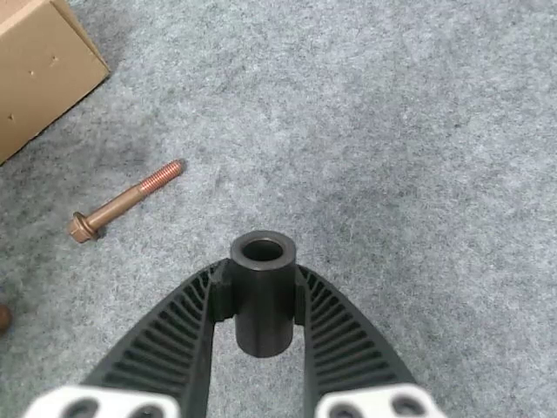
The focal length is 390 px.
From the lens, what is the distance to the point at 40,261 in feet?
0.793

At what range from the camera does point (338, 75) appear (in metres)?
0.259

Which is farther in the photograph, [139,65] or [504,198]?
[139,65]

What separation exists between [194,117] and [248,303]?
0.176 meters

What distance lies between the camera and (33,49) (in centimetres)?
22.8

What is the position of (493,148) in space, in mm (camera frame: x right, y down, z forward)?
(120, -35, 230)

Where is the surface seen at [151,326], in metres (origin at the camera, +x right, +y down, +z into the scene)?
(-0.033, 0.029, 0.096)

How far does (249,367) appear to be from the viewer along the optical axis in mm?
207

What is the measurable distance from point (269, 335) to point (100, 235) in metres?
0.162

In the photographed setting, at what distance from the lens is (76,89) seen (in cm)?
26.7

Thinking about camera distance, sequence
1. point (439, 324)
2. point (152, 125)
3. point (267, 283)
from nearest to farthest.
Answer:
point (267, 283) → point (439, 324) → point (152, 125)

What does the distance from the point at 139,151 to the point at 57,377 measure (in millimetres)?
141

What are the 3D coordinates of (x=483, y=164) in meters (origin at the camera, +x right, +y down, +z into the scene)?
(0.114, -0.026, 0.227)

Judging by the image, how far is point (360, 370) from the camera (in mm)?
86

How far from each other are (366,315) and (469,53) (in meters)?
0.179

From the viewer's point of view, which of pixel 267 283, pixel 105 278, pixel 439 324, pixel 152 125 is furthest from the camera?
pixel 152 125

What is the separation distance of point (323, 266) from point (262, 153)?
3.20 inches

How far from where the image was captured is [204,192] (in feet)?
0.798

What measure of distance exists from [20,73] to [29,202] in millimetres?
81

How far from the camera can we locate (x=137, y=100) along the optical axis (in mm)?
274

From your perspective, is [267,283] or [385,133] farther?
[385,133]

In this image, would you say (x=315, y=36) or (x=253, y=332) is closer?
(x=253, y=332)

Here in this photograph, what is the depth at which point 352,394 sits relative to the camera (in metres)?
0.077
